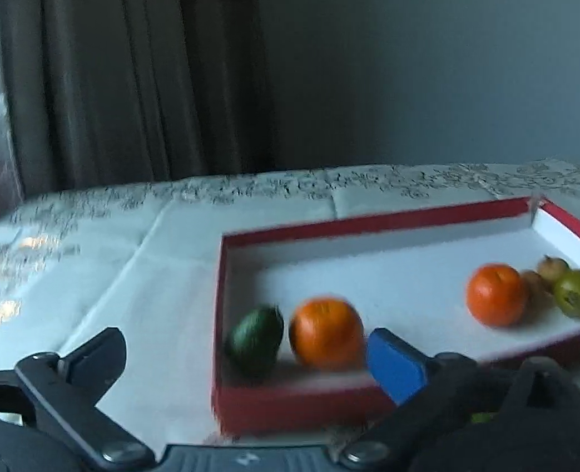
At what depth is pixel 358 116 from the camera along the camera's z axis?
3.838ft

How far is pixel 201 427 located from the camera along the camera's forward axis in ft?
0.656

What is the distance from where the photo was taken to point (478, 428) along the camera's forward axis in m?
0.065

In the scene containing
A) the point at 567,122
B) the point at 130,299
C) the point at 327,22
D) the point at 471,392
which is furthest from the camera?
the point at 327,22

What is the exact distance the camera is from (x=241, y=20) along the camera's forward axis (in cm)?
113.6

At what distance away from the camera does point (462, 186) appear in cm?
50.1

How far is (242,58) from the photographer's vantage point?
1.177 m

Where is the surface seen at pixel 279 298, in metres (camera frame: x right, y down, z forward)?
(-0.007, 0.046, 0.309)

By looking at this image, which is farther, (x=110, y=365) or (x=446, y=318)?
(x=446, y=318)

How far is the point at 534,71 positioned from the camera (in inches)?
35.16

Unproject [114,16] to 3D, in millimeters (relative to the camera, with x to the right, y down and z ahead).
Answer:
(-343, -444, 696)

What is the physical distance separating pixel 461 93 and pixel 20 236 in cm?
106.2

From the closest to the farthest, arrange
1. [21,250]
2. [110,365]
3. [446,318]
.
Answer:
[110,365], [446,318], [21,250]

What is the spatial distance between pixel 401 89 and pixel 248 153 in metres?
0.507

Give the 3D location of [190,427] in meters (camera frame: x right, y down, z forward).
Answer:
(-0.051, 0.103, 0.201)

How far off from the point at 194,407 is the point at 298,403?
67mm

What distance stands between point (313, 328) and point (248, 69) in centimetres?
113.7

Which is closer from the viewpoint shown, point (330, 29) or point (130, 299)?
point (130, 299)

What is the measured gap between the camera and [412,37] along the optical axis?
1.005 m

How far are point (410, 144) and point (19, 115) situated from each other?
98.4cm

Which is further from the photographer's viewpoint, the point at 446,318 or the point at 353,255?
the point at 353,255

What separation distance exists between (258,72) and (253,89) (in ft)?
0.189

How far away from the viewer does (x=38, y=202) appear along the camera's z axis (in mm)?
557
